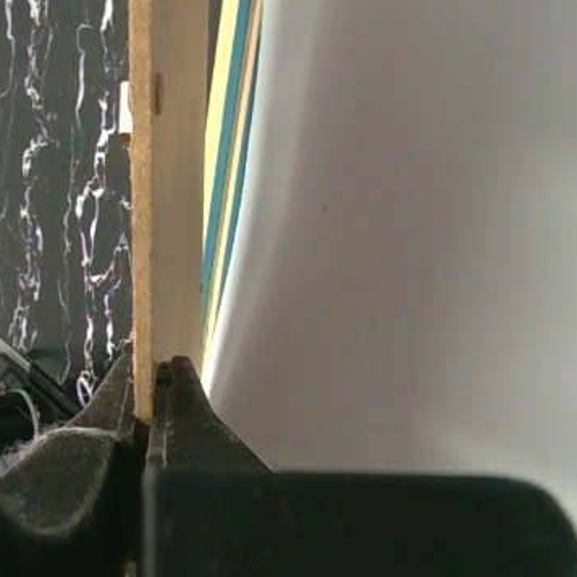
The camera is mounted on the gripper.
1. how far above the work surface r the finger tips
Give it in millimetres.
223
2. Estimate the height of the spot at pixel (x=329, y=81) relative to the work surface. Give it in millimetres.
0
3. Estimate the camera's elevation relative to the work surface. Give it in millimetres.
305
